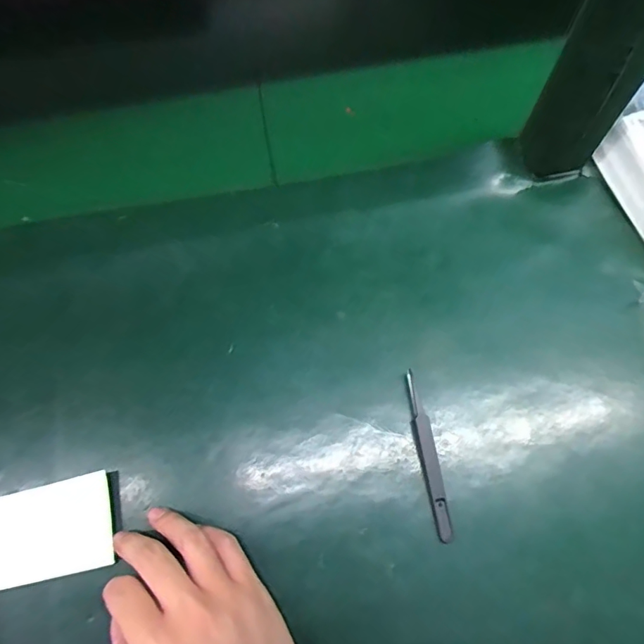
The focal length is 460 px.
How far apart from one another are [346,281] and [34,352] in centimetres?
25.7

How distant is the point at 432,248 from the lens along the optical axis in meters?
0.381

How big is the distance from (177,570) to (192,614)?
24 mm

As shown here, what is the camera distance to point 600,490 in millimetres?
317

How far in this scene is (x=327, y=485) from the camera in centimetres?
32.2

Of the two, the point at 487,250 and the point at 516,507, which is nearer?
the point at 516,507

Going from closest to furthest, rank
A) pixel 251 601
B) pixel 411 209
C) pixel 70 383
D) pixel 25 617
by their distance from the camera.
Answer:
pixel 251 601
pixel 25 617
pixel 70 383
pixel 411 209

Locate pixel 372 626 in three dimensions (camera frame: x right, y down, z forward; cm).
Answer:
(3.2, 19.2, 29.3)

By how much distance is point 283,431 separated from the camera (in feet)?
1.096

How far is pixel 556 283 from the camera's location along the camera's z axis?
0.373m

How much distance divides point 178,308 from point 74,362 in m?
0.091

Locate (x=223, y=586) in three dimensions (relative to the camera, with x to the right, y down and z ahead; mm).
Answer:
(-57, 153, 269)

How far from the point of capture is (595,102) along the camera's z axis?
32.3cm

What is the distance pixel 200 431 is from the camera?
0.338 meters

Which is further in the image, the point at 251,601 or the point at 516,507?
the point at 516,507

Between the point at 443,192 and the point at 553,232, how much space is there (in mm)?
96

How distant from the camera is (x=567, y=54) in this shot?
328 millimetres

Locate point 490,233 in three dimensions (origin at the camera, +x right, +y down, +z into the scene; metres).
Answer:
(0.140, -0.073, 0.385)

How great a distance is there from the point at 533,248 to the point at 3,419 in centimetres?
43.8

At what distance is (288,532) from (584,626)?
193mm

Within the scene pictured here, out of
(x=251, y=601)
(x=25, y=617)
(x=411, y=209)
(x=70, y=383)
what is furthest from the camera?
(x=411, y=209)

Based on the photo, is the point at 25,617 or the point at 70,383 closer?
the point at 25,617

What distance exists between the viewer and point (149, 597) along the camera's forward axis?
256 mm
